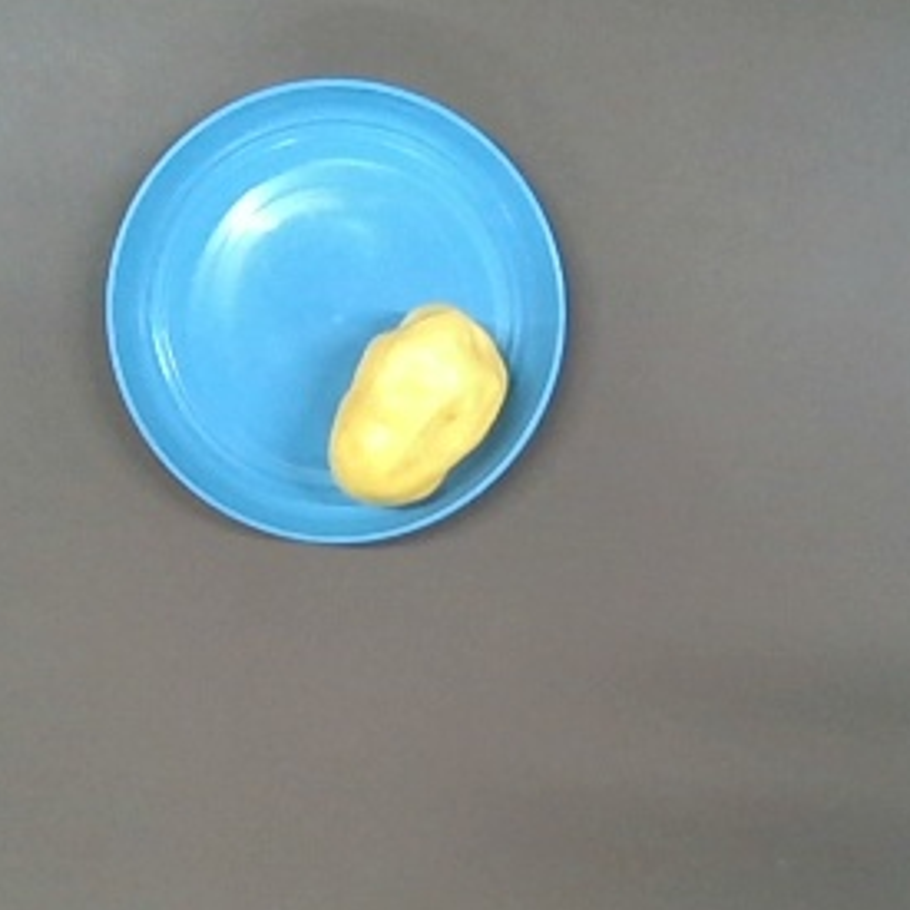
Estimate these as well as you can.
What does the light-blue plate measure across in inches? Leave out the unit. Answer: 7.9
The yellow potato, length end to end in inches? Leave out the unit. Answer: 3.5
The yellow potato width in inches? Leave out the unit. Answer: 2.3
